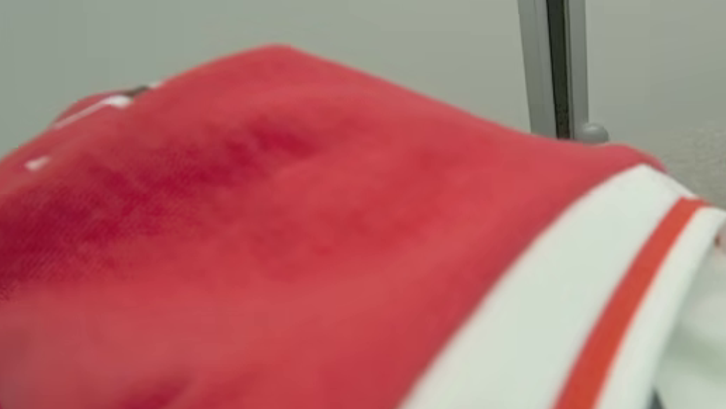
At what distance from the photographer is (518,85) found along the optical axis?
767mm

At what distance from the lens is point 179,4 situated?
728 millimetres

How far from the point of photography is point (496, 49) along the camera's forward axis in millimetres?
748

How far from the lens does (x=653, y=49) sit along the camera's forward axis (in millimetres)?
745

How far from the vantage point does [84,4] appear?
2.395 ft

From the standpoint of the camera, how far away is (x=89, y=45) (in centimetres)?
74.7
